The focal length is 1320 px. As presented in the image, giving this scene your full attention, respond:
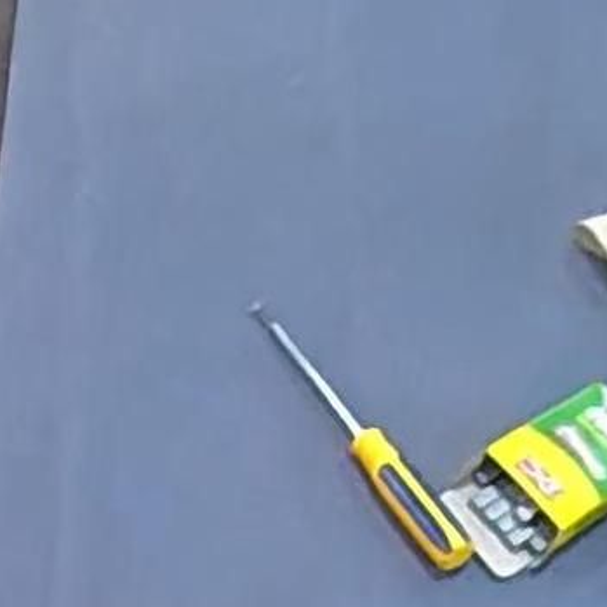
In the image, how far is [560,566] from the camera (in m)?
0.872

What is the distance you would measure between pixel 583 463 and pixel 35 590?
15.06 inches

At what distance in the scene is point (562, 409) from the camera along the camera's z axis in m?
0.931

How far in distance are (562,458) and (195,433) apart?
0.826 feet

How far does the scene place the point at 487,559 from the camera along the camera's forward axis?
91.2cm

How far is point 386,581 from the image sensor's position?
0.858 m

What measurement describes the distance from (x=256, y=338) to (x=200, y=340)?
4.7 centimetres

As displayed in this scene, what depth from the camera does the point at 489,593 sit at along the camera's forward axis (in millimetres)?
860

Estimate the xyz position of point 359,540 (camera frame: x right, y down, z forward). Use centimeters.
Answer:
(3.7, 15.9, 88.0)

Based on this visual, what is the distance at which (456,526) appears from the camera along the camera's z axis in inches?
34.77

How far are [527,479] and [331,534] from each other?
5.49 inches

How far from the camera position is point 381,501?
0.896 metres

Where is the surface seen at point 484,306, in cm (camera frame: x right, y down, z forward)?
(22.8, 0.6, 170.2)

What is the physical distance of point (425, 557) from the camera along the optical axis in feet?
2.883

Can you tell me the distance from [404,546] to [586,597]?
0.121m

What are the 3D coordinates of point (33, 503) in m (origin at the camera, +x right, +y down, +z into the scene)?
(-0.191, 0.142, 0.916)

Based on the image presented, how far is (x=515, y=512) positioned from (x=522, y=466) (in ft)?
0.103

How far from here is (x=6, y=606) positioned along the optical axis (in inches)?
34.23
